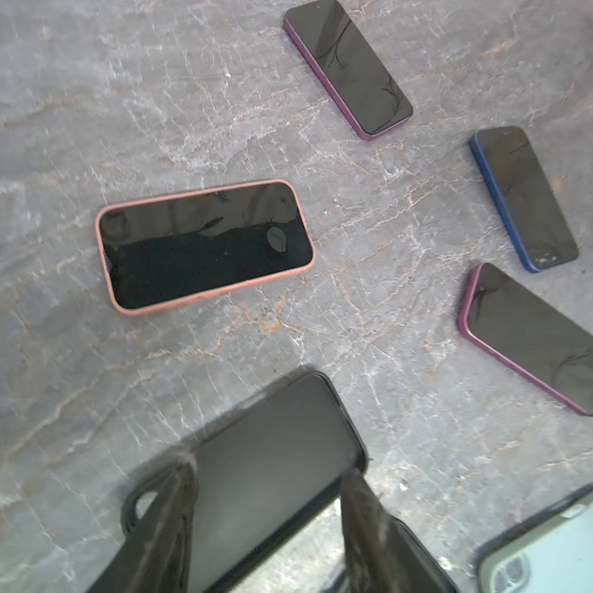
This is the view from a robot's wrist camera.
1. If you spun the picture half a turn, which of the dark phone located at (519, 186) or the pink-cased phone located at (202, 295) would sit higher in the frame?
the pink-cased phone
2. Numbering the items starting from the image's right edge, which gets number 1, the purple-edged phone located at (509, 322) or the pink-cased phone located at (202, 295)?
the purple-edged phone
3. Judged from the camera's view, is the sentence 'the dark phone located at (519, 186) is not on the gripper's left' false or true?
true
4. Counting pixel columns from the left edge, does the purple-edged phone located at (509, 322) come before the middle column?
no
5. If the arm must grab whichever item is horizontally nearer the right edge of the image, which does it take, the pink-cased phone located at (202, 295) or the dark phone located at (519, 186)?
the dark phone
